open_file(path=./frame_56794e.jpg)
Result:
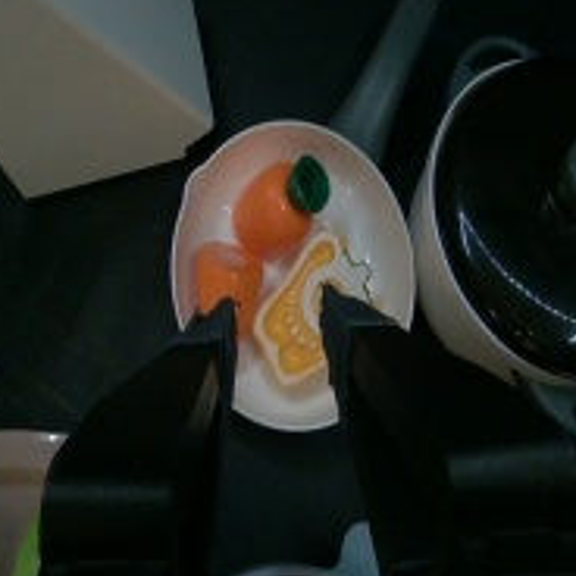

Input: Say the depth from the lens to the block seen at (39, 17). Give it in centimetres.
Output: Along the camera's viewing axis, the block seen at (39, 17) is 17 cm out.
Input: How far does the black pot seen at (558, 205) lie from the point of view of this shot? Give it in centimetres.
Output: From where the picture was taken, the black pot seen at (558, 205) is about 21 cm away.
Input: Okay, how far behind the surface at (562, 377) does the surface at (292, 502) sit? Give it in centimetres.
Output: The offset in depth of the surface at (292, 502) relative to the surface at (562, 377) is 4 cm.
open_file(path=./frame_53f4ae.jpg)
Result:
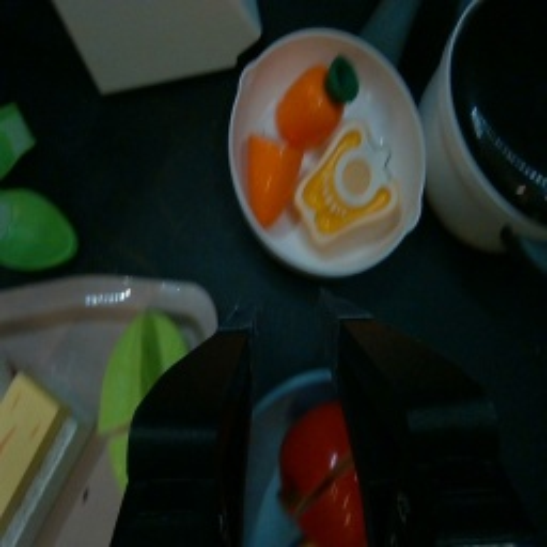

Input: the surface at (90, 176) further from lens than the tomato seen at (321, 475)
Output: yes
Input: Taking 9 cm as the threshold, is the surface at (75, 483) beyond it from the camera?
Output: yes
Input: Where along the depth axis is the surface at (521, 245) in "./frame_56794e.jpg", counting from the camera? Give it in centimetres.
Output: In camera coordinates, the surface at (521, 245) in "./frame_56794e.jpg" has a depth of 21 cm.
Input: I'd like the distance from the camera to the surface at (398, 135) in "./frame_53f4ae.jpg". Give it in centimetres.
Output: From where the picture was taken, the surface at (398, 135) in "./frame_53f4ae.jpg" is about 22 cm away.
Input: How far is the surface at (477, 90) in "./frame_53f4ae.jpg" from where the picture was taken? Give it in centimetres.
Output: From where the picture was taken, the surface at (477, 90) in "./frame_53f4ae.jpg" is about 18 cm away.
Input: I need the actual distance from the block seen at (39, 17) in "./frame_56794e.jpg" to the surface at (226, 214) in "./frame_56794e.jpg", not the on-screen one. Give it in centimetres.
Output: The block seen at (39, 17) in "./frame_56794e.jpg" and the surface at (226, 214) in "./frame_56794e.jpg" are 12 cm apart.
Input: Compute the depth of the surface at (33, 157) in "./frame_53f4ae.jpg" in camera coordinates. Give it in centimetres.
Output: The surface at (33, 157) in "./frame_53f4ae.jpg" sits 23 cm from the camera.
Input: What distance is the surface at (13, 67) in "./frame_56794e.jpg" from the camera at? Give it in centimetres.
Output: Measured from the camera, the surface at (13, 67) in "./frame_56794e.jpg" is 19 cm away.
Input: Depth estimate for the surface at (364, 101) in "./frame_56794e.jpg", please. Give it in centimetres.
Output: The surface at (364, 101) in "./frame_56794e.jpg" lies at roughly 27 cm from the camera.
